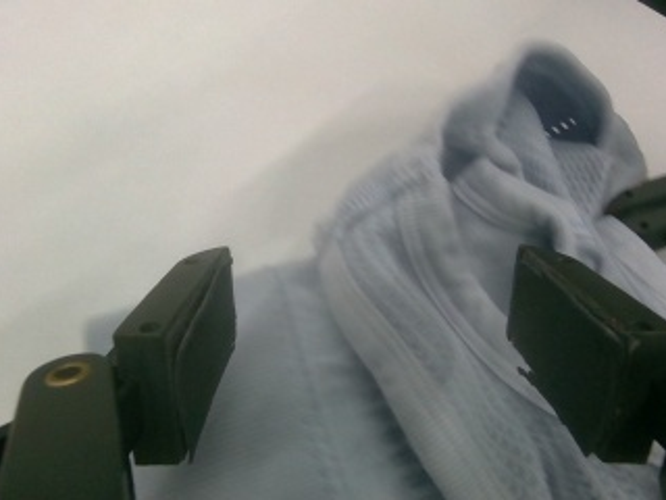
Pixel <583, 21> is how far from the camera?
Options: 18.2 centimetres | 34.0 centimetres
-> 34.0 centimetres
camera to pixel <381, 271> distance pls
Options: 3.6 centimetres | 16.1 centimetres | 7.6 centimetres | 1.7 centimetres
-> 16.1 centimetres
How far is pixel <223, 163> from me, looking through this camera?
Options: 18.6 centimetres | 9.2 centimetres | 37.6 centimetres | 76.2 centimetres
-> 18.6 centimetres
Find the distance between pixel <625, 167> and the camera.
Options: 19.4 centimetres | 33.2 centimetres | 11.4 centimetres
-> 19.4 centimetres
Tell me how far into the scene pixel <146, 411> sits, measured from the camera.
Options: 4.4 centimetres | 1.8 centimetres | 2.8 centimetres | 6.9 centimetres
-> 6.9 centimetres
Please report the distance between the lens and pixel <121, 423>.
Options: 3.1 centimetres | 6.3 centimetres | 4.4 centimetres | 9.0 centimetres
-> 6.3 centimetres
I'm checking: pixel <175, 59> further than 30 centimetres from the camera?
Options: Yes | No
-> No
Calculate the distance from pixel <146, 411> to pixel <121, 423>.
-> 0.6 centimetres
